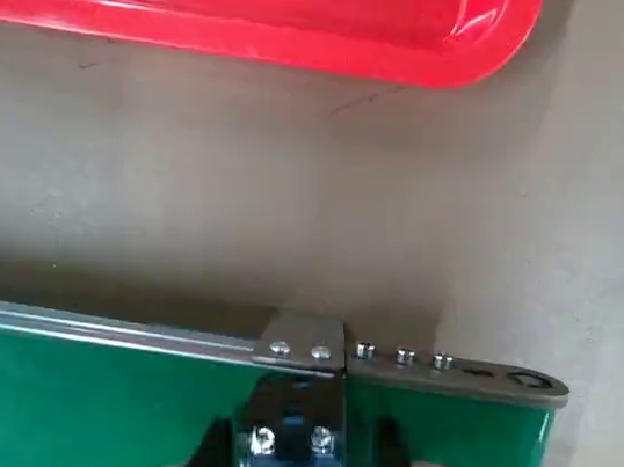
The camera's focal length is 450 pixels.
To point the jaws dead-on at the red tray near column 455, row 45, how much should they move horizontally and vertically in the tool frame?

right 5.8 centimetres, up 14.6 centimetres

After a 10 centimetres push forward along its pointing axis, is the end effector still shy of the red tray near column 455, row 45? (Y/N)

N

